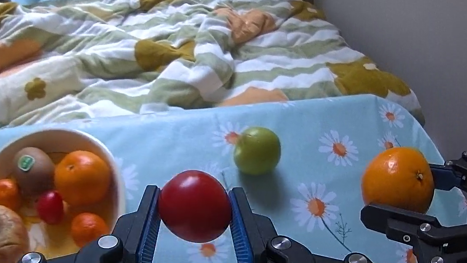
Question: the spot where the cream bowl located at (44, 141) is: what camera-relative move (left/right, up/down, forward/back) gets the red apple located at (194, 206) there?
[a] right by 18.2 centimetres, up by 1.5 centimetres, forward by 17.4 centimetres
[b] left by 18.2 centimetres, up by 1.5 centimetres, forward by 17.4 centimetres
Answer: [b] left by 18.2 centimetres, up by 1.5 centimetres, forward by 17.4 centimetres

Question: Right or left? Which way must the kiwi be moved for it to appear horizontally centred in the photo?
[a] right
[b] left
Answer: [a] right

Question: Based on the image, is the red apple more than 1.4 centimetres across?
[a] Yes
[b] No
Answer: [a] Yes

